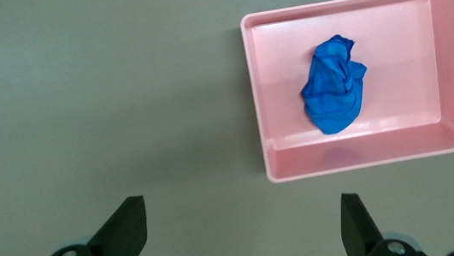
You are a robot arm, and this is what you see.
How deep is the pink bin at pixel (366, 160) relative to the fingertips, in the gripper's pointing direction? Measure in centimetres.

31.8 centimetres.

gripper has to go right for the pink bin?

Yes.

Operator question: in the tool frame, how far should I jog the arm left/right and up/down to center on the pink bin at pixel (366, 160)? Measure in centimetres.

Right: 16.4 centimetres / down: 9.8 centimetres.

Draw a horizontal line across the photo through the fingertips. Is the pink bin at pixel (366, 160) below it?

No.

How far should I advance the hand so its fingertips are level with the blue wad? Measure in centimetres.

36.8 centimetres.

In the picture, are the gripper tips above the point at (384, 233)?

Yes.

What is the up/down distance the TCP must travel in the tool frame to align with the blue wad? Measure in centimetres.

Up: 0.5 centimetres.

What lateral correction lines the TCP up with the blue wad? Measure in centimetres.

Right: 12.5 centimetres.

